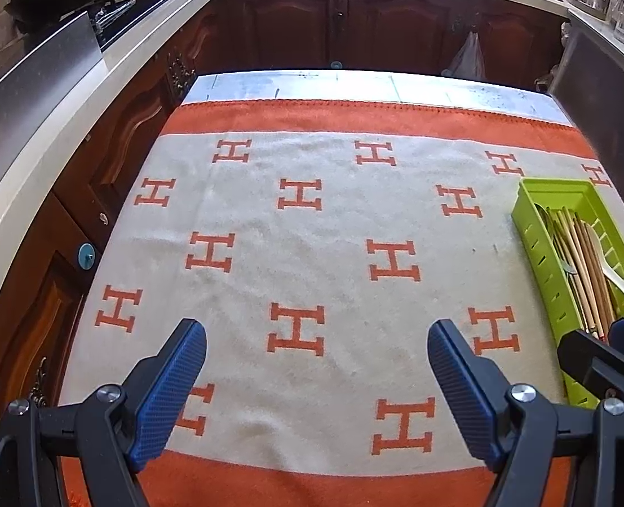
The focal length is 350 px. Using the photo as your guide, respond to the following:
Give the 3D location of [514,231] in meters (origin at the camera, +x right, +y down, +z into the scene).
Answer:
(0.219, -0.020, 0.329)

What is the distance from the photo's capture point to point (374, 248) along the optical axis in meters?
0.325

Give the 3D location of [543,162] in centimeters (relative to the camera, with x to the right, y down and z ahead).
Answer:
(31.9, -12.0, 38.9)

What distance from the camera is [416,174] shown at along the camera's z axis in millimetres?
376

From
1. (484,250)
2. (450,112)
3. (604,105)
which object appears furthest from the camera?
(604,105)

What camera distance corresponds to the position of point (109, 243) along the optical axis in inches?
13.22

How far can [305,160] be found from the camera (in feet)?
1.289

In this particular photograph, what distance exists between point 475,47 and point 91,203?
3.512ft

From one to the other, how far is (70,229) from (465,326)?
0.464 meters

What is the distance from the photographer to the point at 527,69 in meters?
0.884

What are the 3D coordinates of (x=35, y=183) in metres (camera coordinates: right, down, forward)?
(-0.298, -0.068, 0.279)

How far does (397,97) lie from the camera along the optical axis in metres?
0.472

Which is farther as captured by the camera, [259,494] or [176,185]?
[176,185]

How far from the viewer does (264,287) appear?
30.6 centimetres

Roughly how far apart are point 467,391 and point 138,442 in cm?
8.6

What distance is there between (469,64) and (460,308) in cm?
93.4

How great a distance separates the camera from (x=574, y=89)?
0.756 m

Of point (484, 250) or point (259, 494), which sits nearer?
point (259, 494)

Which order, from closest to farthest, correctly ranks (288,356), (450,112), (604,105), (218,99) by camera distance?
(288,356), (450,112), (218,99), (604,105)

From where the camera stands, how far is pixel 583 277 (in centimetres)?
27.0

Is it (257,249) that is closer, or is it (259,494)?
(259,494)

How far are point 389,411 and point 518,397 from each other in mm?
191

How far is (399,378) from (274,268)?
14.7 cm
